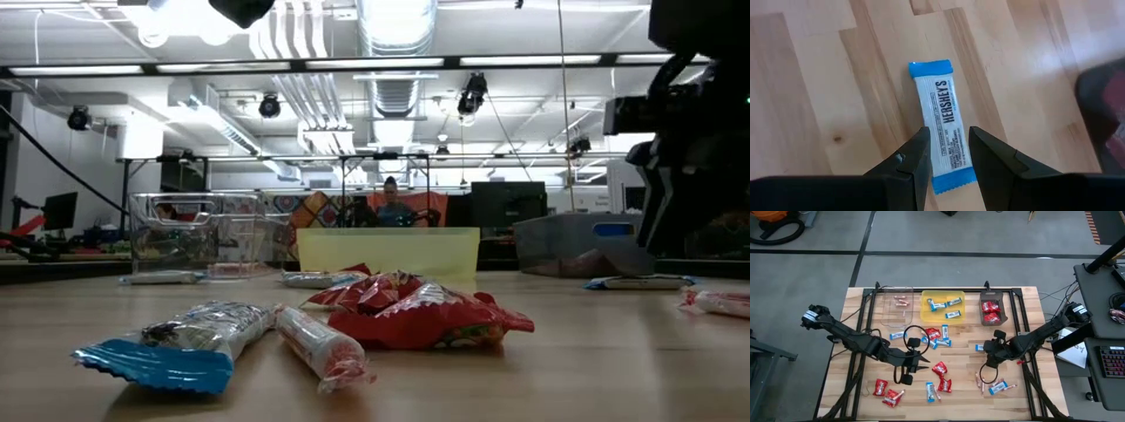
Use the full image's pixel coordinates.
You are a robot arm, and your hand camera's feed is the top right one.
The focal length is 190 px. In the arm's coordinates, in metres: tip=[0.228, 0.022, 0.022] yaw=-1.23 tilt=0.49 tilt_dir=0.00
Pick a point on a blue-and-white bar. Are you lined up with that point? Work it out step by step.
Blue-and-white bar: at (943, 119)
Spot straight below the gripper: (944, 133)
Offset right in the picture: about -0.001 m
Offset up in the picture: about 0.010 m
Picture right, in the arm's axes = (cos(yaw), sin(yaw)) = (cos(-1.23), sin(-1.23)) = (0.334, -0.942)
Picture up, in the arm's axes = (-sin(yaw), cos(yaw)) = (0.942, 0.334)
Move = offset right * picture right + offset up * picture up = -0.001 * (0.334, -0.942) + 0.010 * (0.942, 0.334) = (0.009, 0.004) m
Goal = tip + move = (0.228, 0.022) + (0.009, 0.004) = (0.237, 0.026) m
Length of the move = sqrt(0.009^2 + 0.004^2) = 0.010 m
Lined up (within 0.02 m)? 0.010 < 0.02, so yes
